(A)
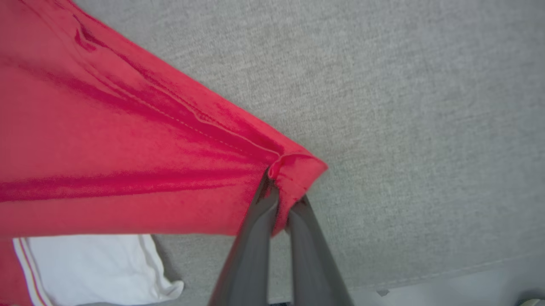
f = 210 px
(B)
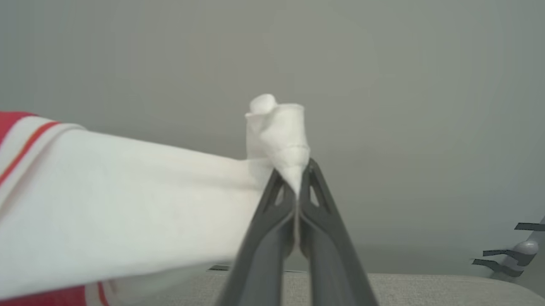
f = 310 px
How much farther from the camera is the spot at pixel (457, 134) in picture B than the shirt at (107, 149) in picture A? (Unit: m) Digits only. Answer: 0.304
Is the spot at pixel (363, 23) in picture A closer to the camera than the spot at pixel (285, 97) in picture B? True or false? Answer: true
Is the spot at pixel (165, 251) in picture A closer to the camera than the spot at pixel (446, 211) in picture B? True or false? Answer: true
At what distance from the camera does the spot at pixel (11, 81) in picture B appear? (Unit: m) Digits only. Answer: 0.445
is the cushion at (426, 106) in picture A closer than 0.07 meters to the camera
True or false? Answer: false
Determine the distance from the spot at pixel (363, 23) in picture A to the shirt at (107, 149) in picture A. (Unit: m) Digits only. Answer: 0.169
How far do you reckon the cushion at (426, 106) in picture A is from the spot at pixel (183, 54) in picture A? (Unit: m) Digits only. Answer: 0.137
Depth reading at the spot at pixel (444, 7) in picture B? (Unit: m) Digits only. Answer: 0.329
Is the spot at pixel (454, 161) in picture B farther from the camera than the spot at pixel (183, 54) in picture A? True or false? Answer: true
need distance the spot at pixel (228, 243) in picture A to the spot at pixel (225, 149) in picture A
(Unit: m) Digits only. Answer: 0.060
